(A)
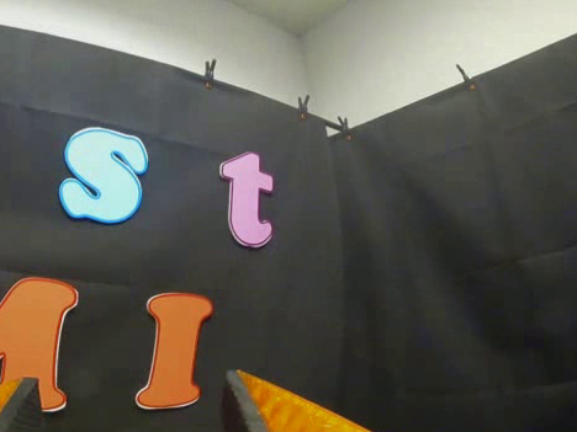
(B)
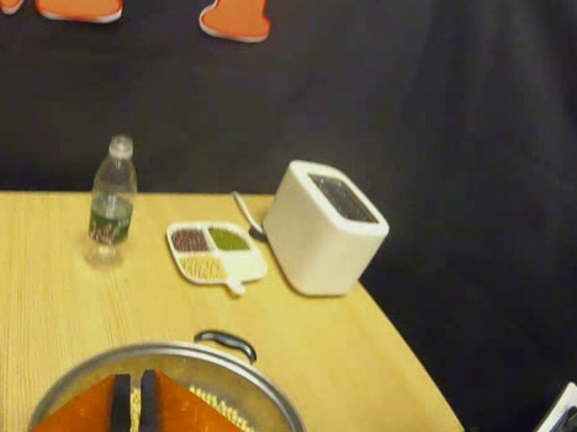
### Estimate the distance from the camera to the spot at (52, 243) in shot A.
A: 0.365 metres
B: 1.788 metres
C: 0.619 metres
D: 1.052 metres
C

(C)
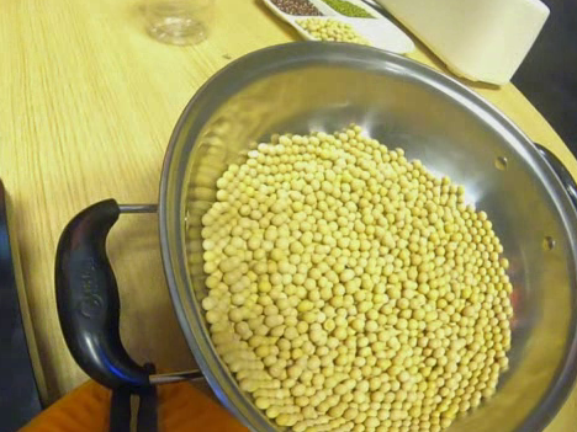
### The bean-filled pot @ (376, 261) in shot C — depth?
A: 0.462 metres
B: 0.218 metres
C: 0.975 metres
B

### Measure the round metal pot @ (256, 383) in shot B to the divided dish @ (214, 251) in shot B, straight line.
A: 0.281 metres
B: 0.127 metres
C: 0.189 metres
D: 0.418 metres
A

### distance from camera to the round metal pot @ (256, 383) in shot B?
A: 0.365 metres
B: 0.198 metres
A

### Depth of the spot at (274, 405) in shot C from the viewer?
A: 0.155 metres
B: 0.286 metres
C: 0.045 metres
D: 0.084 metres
A

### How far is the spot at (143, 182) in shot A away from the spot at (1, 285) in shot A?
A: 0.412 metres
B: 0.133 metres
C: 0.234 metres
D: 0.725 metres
A

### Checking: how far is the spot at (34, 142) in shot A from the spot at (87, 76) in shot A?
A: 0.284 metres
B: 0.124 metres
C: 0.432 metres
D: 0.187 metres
A

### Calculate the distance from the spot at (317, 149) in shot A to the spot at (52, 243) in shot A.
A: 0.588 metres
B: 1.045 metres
B

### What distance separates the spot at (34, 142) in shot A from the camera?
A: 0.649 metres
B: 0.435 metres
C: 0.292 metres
A

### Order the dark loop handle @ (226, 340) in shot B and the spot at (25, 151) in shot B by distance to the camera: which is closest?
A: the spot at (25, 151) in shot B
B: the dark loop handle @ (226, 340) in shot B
B

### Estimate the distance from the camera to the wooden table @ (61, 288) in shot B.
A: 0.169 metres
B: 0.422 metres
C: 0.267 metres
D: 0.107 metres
B

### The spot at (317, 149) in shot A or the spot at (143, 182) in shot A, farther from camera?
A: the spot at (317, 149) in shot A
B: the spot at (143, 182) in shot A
A

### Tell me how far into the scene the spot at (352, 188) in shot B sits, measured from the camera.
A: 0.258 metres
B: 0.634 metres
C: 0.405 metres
B

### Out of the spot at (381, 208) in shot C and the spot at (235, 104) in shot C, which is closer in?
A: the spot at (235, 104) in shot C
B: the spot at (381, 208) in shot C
A

